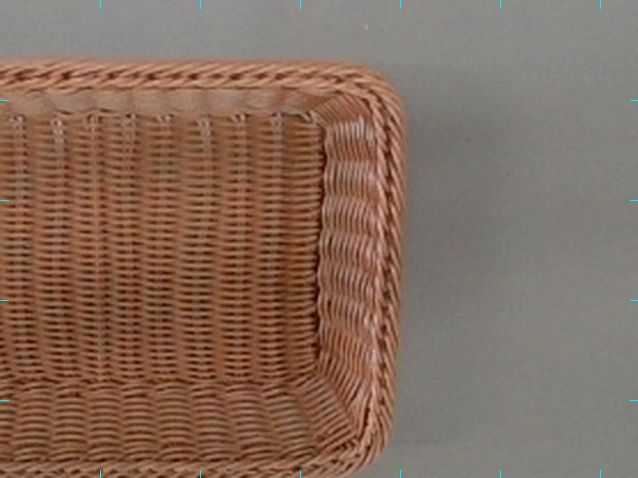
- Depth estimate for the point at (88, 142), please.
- 50.7 cm.
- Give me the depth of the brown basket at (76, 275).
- 53.1 cm.
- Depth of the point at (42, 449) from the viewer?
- 51.4 cm.
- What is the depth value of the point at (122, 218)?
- 52.6 cm.
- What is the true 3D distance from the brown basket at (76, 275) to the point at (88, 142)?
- 8.3 cm.
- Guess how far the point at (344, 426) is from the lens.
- 54.1 cm.
